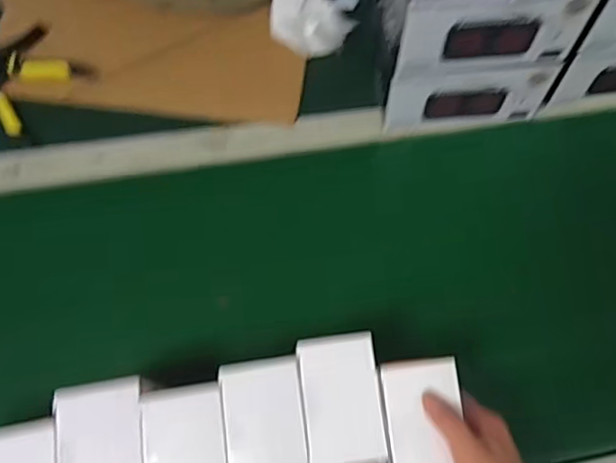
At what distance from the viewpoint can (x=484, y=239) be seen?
2.000 feet

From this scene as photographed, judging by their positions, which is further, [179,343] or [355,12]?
[355,12]

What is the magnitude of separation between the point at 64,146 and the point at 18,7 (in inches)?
7.93

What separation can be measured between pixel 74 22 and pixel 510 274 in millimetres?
609

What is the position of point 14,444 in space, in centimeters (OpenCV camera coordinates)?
(-21.5, 15.8, 43.2)

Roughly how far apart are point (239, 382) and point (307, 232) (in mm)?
212

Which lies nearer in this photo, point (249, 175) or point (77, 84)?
point (249, 175)

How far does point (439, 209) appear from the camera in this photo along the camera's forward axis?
2.030 ft

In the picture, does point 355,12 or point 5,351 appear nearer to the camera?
point 355,12

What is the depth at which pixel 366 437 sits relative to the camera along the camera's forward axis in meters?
0.427

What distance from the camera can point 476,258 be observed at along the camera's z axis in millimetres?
608

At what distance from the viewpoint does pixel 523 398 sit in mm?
564

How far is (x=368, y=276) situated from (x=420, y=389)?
0.639ft

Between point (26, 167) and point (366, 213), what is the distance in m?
0.385

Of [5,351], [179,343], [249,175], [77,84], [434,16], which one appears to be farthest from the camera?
[5,351]

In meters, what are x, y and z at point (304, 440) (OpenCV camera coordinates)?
(0.000, 0.163, 0.428)

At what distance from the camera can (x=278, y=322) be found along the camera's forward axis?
23.21 inches

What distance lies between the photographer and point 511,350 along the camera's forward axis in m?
0.583

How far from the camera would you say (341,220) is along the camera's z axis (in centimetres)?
61.7

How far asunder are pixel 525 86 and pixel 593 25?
9.1 centimetres

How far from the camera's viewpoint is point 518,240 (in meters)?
0.605

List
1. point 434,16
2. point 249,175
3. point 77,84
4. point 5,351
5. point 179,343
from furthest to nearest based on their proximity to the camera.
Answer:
point 5,351 > point 77,84 > point 249,175 > point 179,343 > point 434,16

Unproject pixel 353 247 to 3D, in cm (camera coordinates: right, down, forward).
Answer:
(5.5, 1.8, 61.3)
